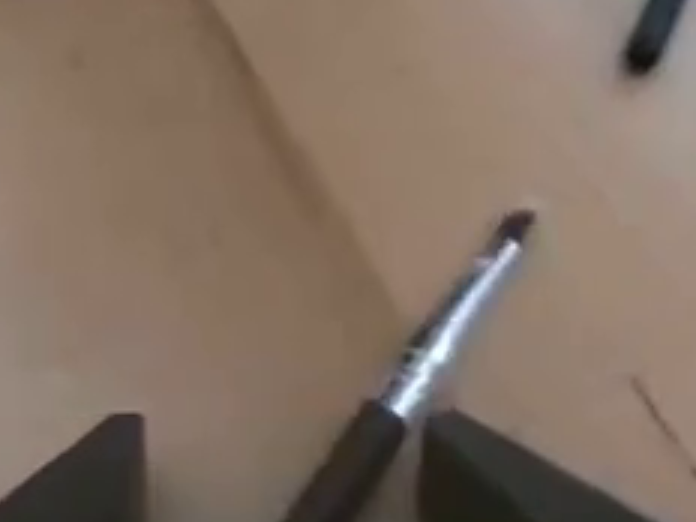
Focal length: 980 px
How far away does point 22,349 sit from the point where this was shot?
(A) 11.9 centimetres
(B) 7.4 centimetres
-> A
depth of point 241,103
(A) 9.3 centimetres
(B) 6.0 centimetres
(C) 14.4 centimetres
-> C
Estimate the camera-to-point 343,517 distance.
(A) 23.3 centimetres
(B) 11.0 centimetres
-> B
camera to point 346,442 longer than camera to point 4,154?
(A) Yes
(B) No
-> B
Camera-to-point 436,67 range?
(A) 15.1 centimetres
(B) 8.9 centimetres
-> A
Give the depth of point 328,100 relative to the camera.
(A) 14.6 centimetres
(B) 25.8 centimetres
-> A
